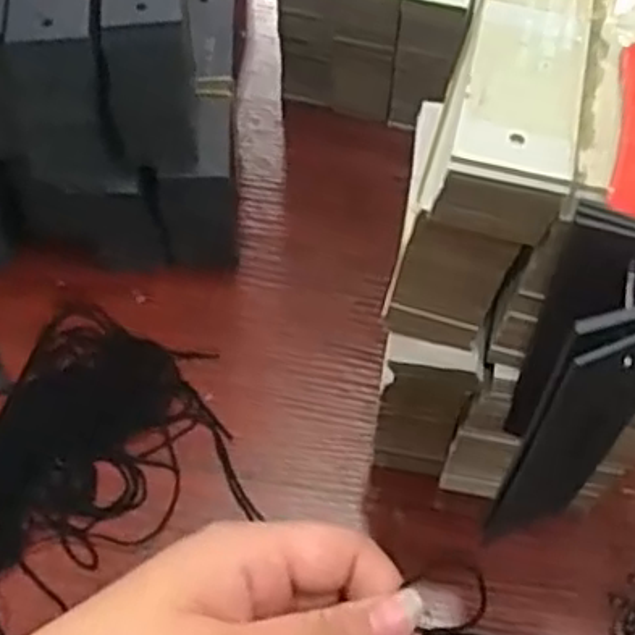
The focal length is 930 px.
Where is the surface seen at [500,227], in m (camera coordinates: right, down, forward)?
(0.051, -0.025, 0.257)

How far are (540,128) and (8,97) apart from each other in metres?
0.227

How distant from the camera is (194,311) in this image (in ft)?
1.543

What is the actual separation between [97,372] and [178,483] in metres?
0.068

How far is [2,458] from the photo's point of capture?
0.422 m

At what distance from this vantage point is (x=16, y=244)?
0.464 metres

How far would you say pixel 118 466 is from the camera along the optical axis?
0.423 m

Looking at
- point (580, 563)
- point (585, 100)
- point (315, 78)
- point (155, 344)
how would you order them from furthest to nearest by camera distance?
point (315, 78) > point (155, 344) > point (580, 563) > point (585, 100)

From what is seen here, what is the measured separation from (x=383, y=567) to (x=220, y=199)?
9.75 inches

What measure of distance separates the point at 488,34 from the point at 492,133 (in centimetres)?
4.0

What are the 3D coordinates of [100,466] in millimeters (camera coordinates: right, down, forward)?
(-97, 66, 422)

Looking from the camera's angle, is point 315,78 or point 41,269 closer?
point 41,269

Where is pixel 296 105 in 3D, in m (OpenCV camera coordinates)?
(-0.012, -0.123, 0.541)

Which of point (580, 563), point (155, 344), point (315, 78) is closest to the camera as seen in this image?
point (580, 563)

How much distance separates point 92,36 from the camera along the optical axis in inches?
14.24

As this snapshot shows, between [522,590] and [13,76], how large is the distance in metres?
0.294

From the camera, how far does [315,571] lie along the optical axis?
0.277 meters

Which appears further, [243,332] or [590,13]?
[243,332]

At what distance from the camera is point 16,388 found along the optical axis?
17.37 inches

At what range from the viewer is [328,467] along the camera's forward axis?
42.7 centimetres

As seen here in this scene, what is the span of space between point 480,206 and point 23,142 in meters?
0.223

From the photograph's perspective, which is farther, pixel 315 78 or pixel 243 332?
pixel 315 78

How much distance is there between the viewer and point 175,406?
0.437 metres
